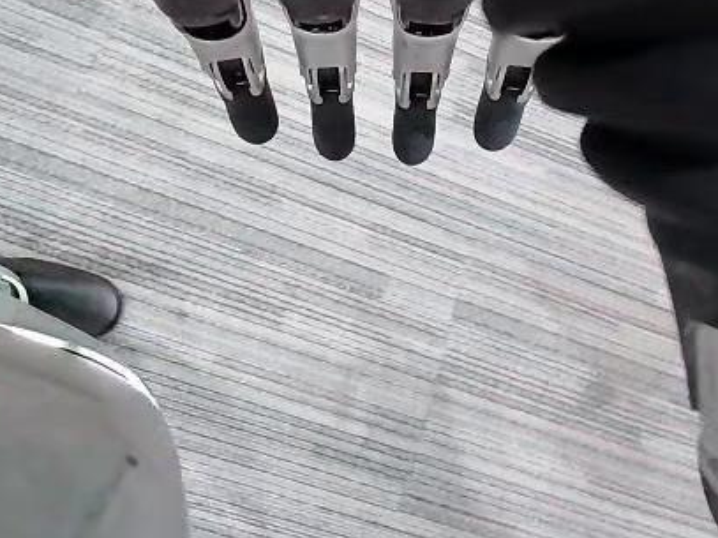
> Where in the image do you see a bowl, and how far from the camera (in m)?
Not found
